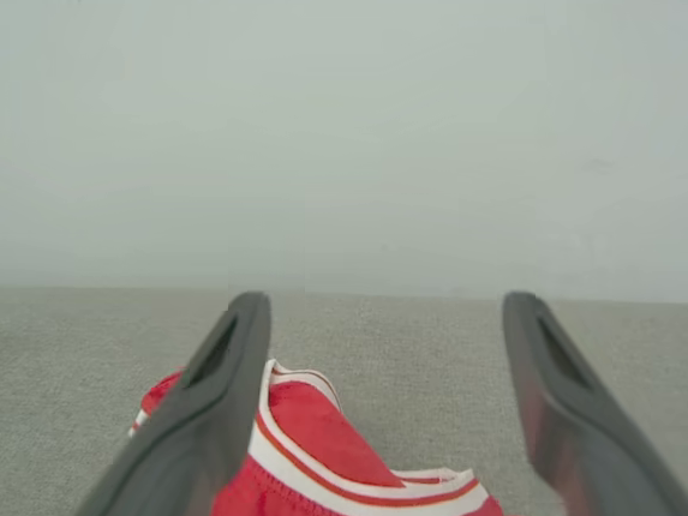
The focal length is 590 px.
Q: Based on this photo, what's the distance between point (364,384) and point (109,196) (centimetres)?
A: 47.3
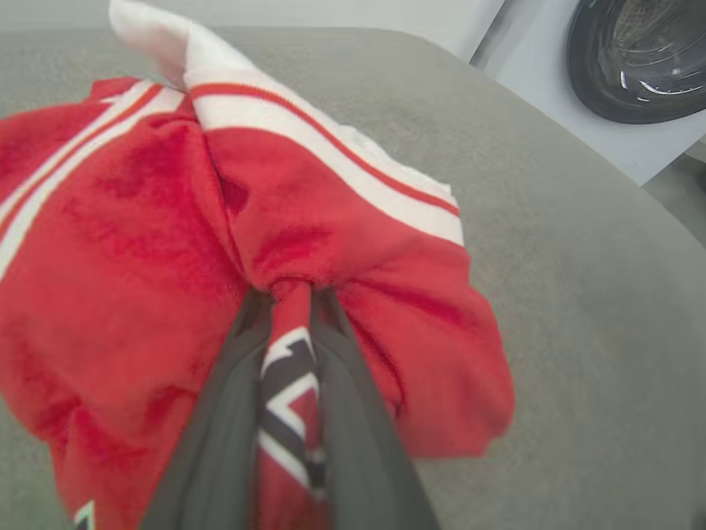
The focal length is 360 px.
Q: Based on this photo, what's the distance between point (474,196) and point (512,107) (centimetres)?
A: 22.9
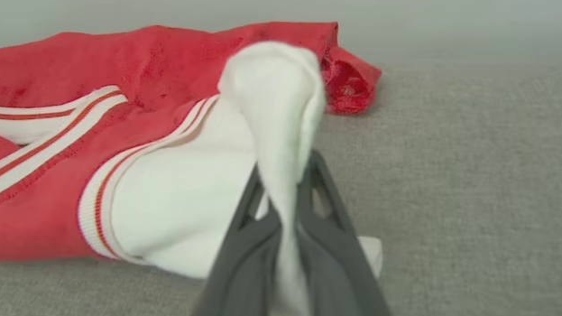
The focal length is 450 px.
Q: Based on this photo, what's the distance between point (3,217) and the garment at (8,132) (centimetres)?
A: 6.2
